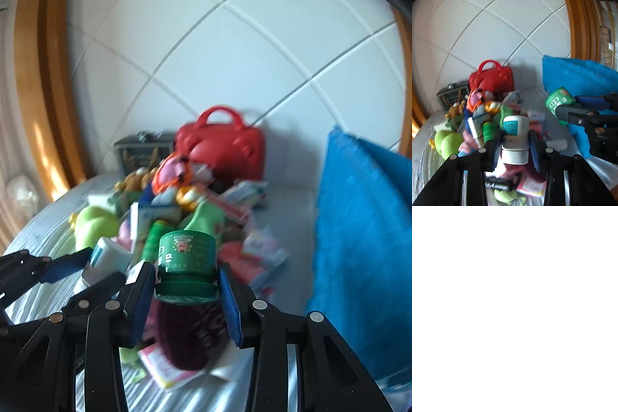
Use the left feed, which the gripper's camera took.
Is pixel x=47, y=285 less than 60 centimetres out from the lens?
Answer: yes
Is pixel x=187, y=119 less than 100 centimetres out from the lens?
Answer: yes
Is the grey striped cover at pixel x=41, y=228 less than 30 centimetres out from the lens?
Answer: no
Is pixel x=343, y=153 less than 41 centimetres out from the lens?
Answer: yes
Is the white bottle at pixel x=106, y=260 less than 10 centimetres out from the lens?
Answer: no
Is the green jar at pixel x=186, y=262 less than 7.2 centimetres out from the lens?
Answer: no
